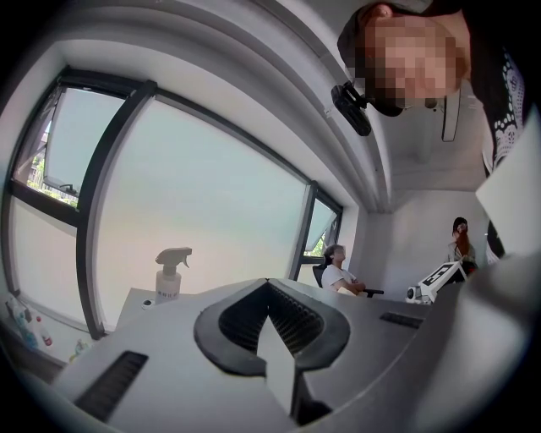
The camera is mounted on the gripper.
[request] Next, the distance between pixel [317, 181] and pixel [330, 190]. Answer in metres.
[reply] 0.256 metres
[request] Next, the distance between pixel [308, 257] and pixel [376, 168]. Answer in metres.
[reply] 1.321 metres
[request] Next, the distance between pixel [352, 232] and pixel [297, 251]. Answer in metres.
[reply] 1.016 metres
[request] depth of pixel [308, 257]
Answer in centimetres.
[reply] 130.0 centimetres
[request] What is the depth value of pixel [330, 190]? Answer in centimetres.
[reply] 145.9 centimetres
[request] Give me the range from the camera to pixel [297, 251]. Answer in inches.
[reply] 50.0 inches
